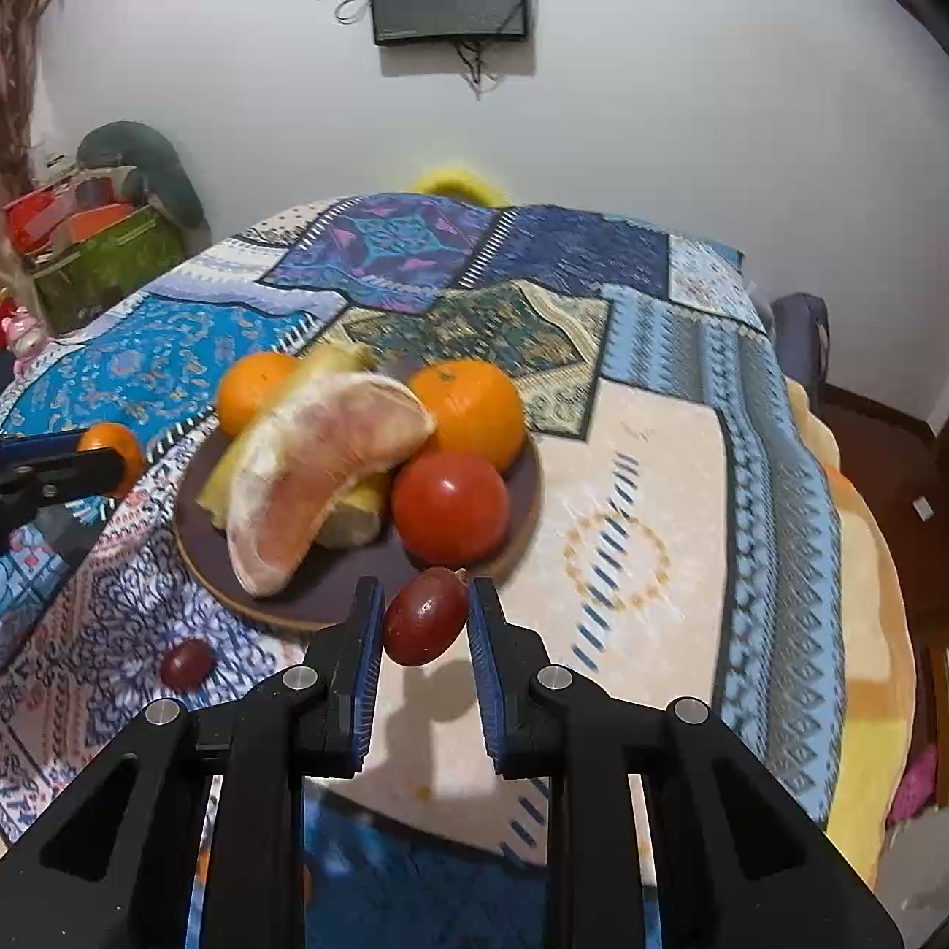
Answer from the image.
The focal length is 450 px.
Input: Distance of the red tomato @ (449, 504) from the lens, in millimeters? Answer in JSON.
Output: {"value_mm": 173}
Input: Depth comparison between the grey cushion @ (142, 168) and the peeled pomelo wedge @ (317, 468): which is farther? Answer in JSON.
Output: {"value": "grey cushion"}
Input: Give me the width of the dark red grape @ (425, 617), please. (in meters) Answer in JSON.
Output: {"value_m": 0.019}
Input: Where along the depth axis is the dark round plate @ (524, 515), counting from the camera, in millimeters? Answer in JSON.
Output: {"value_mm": 200}
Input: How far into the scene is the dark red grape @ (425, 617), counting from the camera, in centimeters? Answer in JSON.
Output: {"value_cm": 10.5}
